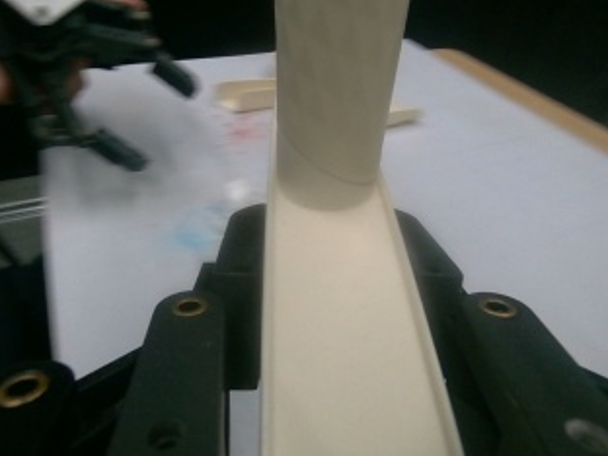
Who is nearer to the camera, pixel 65,182 or pixel 129,332?
Pixel 129,332.

how far away is pixel 78,388 from the camera in this shot
Spell it out.
Six centimetres.

Tell me how far into the scene pixel 445,151 sits, measured from the camera. Spell it out.
Forty centimetres.

